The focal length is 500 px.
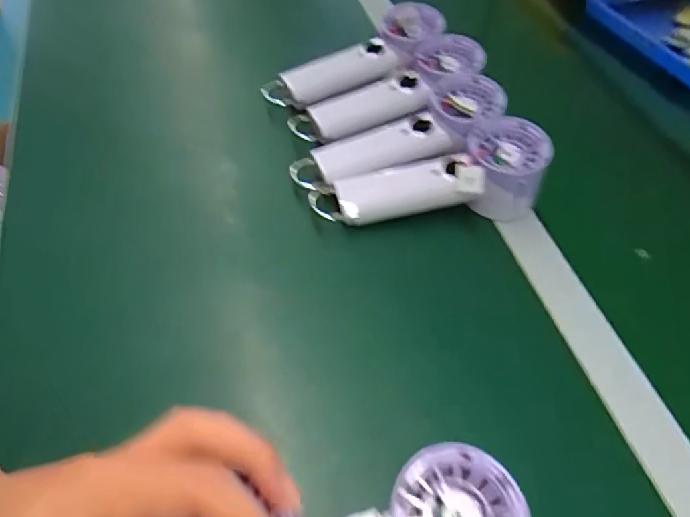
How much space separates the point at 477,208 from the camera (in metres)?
0.417

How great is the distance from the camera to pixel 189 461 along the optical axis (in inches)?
7.28

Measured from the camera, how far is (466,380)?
515 mm

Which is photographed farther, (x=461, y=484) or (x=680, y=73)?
(x=680, y=73)

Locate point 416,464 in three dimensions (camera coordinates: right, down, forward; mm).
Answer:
(36, 105, 256)

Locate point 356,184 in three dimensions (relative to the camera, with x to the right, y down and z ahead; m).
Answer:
(0.010, -0.063, 0.425)

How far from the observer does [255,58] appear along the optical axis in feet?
4.567

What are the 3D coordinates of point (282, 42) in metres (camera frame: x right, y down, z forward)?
(-0.146, -0.506, 1.179)

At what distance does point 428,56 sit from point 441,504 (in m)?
0.375

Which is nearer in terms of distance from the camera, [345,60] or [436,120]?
[436,120]

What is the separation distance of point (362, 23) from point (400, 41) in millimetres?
381

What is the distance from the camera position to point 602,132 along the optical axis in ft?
1.896

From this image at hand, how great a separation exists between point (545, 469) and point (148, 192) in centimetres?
209.2

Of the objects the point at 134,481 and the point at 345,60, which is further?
the point at 345,60

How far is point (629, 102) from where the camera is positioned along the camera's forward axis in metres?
0.537

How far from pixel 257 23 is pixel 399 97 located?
878 millimetres

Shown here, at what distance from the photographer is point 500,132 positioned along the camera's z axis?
406 mm

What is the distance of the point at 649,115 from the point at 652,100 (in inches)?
1.07

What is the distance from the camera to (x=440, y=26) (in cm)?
47.3

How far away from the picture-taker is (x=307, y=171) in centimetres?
44.8

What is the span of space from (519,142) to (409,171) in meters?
0.089

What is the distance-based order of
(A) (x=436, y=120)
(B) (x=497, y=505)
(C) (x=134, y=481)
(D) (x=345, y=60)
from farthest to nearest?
(D) (x=345, y=60) > (A) (x=436, y=120) > (B) (x=497, y=505) > (C) (x=134, y=481)

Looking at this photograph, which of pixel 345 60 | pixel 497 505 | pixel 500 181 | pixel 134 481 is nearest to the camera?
pixel 134 481
